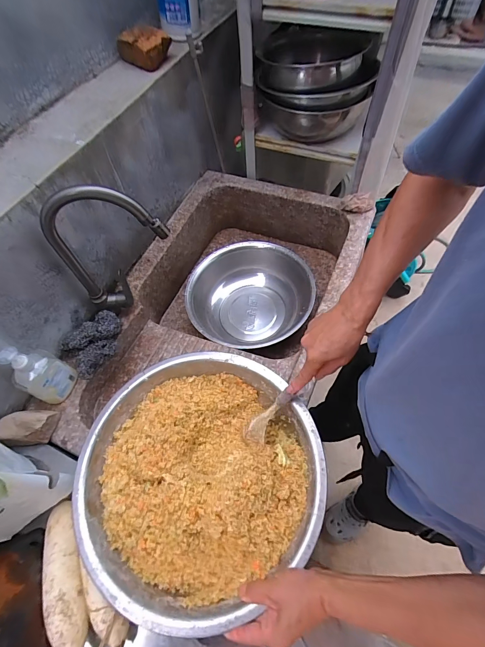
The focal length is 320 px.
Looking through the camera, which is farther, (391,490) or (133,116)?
(133,116)

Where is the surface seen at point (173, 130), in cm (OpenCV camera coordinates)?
(-17.6, -49.4, 82.4)

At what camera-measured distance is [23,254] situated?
22.16 inches

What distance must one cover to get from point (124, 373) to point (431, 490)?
2.116ft

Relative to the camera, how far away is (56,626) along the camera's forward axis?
43.2cm

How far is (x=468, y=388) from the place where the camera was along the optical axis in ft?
0.852

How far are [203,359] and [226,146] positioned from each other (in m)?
0.770

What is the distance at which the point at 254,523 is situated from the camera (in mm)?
468

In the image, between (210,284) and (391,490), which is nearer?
(391,490)

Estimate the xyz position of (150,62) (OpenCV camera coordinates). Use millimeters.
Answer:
(-201, -571, 705)

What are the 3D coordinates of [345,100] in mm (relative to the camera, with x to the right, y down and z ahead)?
(251, -542, 780)

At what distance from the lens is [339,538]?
40.50 inches

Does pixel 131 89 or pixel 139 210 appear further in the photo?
pixel 131 89

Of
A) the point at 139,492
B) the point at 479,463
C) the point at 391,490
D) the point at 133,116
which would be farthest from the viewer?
the point at 133,116

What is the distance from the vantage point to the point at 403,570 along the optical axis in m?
1.001

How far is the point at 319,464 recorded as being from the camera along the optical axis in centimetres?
48.9

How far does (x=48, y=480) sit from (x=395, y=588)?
0.487 metres

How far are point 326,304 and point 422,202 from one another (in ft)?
1.272

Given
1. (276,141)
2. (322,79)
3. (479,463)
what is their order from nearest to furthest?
1. (479,463)
2. (322,79)
3. (276,141)

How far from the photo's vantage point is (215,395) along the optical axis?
59.9 centimetres

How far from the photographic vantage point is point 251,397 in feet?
1.990

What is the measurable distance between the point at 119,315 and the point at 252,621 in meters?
0.605

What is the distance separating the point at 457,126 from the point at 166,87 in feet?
2.225
